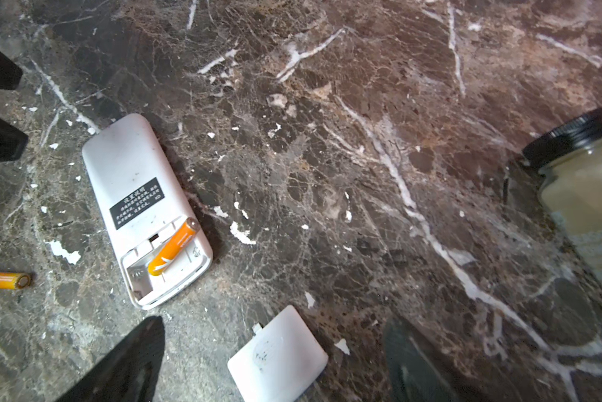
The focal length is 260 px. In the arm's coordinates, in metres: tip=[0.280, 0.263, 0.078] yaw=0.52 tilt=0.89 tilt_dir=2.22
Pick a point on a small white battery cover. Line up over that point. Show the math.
Small white battery cover: pixel (281, 360)
Spot straight below the gripper: (285, 320)
Offset right in the image ≈ -0.004 m
Offset up in the image ≈ -0.019 m
Image right, in the arm's axes = (cos(yaw), sin(yaw)) = (cos(0.52), sin(0.52)) = (0.868, 0.497)
Image up, in the arm's axes = (-sin(yaw), cos(yaw)) = (-0.497, 0.868)
Move = offset right * image right + offset up * image up = -0.004 * (0.868, 0.497) + (-0.019) * (-0.497, 0.868) = (0.006, -0.018) m
New position = tip + move = (0.280, 0.263) + (0.006, -0.018) = (0.286, 0.245) m
Distance to move = sqrt(0.006^2 + (-0.018)^2) = 0.019 m
Lined up to begin with (within 0.02 m)? 0.019 < 0.02, so yes
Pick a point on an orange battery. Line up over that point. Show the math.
Orange battery: pixel (188, 229)
Spot straight below the gripper: (285, 320)
Offset right in the image ≈ -0.056 m
Offset up in the image ≈ 0.047 m
Image right, in the arm's axes = (cos(yaw), sin(yaw)) = (cos(0.52), sin(0.52)) = (0.868, 0.497)
Image up, in the arm's axes = (-sin(yaw), cos(yaw)) = (-0.497, 0.868)
Move = offset right * image right + offset up * image up = -0.056 * (0.868, 0.497) + 0.047 * (-0.497, 0.868) = (-0.072, 0.013) m
New position = tip + move = (0.280, 0.263) + (-0.072, 0.013) = (0.208, 0.276) m
Distance to move = sqrt((-0.072)^2 + 0.013^2) = 0.073 m
Lined up to begin with (within 0.02 m)? 0.073 >= 0.02, so no
